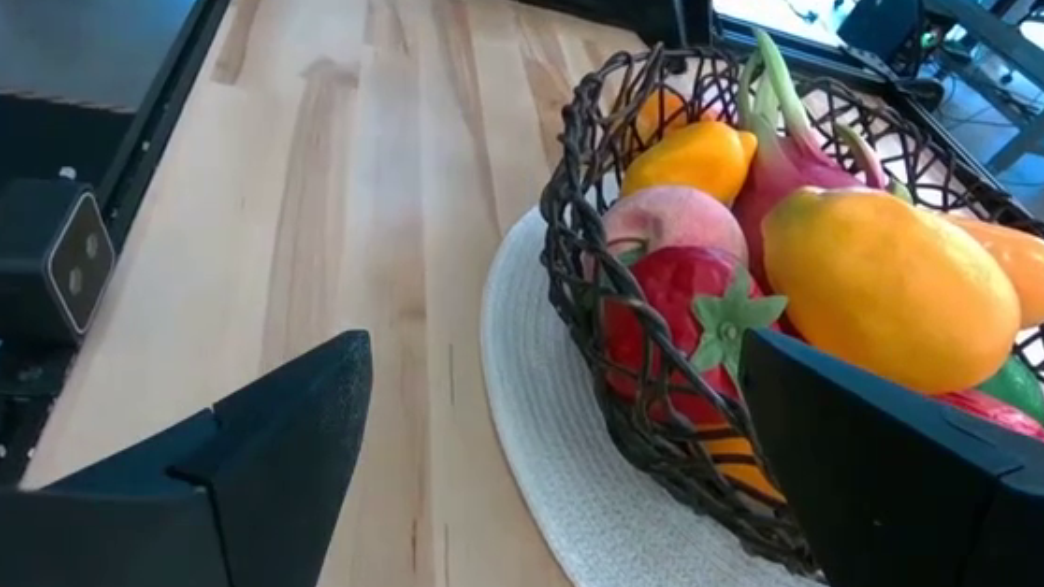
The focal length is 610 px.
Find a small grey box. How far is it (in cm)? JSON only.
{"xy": [36, 260], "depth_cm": 19.7}
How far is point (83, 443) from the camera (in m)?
0.214
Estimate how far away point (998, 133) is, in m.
3.354
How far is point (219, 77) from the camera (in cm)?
37.7
